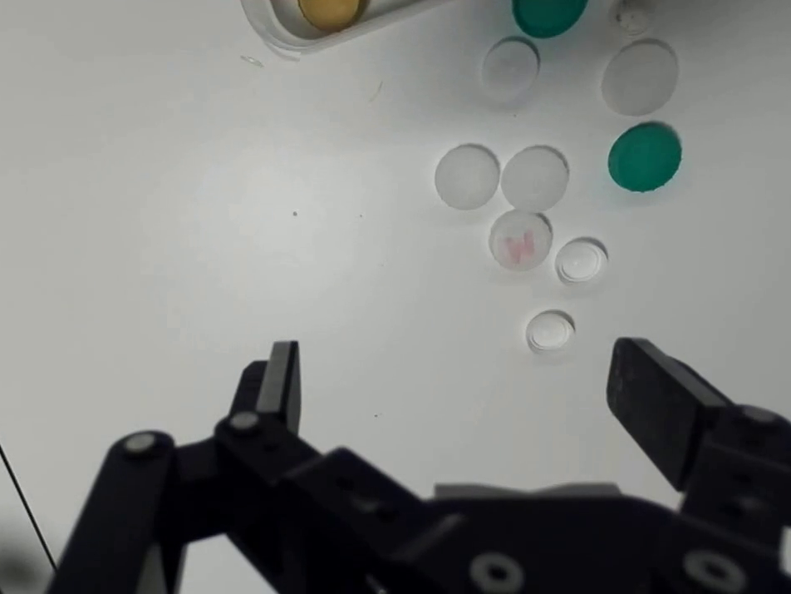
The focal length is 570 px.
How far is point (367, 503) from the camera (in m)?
0.085
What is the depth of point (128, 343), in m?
0.440
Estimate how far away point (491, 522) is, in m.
0.084
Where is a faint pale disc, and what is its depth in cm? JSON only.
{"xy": [639, 83], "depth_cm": 33.4}
